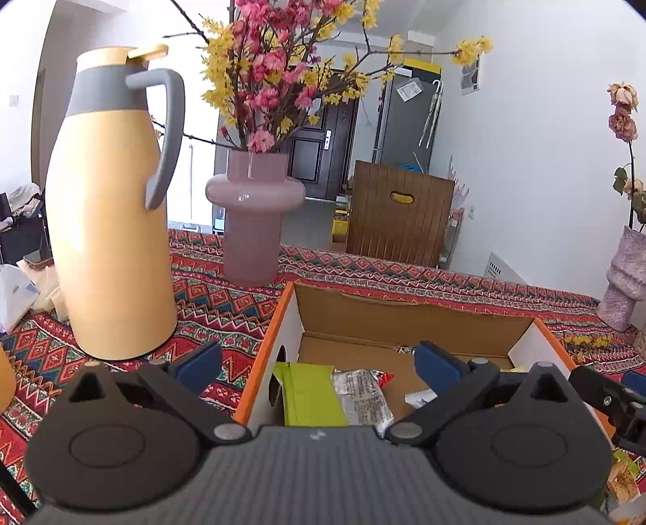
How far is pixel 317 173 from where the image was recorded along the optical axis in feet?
14.95

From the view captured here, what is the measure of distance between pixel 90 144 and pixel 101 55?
0.09 m

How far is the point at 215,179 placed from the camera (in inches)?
15.52

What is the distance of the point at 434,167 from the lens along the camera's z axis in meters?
2.60

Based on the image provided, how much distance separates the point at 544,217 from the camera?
1010 millimetres

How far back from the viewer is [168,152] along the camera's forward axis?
20.7 cm

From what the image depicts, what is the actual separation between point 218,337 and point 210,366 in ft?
0.75

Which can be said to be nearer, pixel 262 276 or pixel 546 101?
pixel 262 276

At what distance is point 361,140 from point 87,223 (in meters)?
4.52

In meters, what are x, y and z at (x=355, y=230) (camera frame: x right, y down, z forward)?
(0.142, -0.149, 1.152)

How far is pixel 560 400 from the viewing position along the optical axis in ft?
0.20

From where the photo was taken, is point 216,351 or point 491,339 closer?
point 216,351

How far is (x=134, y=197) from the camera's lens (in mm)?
221

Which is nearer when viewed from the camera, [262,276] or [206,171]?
[262,276]

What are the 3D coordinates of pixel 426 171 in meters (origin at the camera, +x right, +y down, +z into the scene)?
(1.076, -0.986, 2.792)

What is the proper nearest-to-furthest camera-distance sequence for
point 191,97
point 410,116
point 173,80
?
point 173,80, point 191,97, point 410,116

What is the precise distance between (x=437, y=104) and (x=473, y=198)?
4.564 ft

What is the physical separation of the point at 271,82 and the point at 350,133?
4.44 meters

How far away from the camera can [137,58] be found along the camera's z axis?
0.18 meters

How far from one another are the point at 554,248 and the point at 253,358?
1.19m

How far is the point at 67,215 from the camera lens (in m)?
0.20

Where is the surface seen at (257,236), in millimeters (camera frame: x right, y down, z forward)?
(-89, -48, 430)

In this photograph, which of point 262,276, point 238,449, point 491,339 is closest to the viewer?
point 238,449
